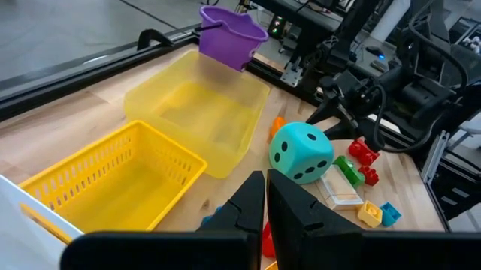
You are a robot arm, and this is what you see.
(1) Working left-to-right across the frame, which of the teal die @ (301, 150) and the blue brick @ (391, 214) gets handled last, the blue brick @ (391, 214) or the teal die @ (301, 150)?
Solution: The blue brick
(2) Which direction, right or left from the camera's perspective, does the teal die @ (301, 150) travel if someone pushes it directly away from the blue brick @ (391, 214)?
Solution: Left
